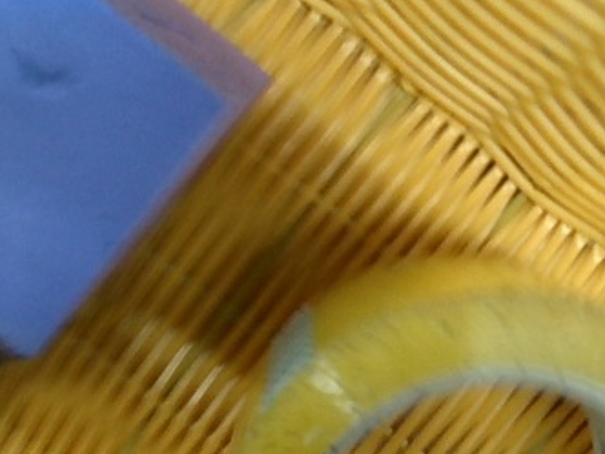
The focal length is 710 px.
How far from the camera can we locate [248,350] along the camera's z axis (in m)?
0.183

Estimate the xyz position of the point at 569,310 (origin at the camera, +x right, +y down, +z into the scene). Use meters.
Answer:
(0.047, 0.015, 0.123)

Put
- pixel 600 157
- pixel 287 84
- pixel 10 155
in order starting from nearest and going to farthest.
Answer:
1. pixel 10 155
2. pixel 600 157
3. pixel 287 84

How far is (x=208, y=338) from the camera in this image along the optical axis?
183mm

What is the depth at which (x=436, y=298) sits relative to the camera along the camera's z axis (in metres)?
0.125

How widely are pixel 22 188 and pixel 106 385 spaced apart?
83mm

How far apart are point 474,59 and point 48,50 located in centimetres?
8.2

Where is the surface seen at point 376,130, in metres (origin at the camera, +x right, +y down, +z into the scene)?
(0.018, -0.023, 0.172)

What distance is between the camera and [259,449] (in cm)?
12.7

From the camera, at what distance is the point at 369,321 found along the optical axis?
4.92 inches

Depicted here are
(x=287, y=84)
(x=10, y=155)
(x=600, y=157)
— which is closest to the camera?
(x=10, y=155)

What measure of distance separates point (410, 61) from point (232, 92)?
53 mm

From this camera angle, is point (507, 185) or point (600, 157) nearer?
point (600, 157)

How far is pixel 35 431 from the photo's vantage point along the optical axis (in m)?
0.189

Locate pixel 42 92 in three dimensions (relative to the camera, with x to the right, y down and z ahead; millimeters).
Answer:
(-42, -22, 116)

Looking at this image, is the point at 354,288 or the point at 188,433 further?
the point at 188,433

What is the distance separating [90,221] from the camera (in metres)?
0.120

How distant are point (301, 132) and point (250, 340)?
5.5 cm

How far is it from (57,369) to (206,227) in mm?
56

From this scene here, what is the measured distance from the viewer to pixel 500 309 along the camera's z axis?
0.123 metres

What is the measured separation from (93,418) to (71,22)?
11.3 cm

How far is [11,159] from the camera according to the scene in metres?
0.118
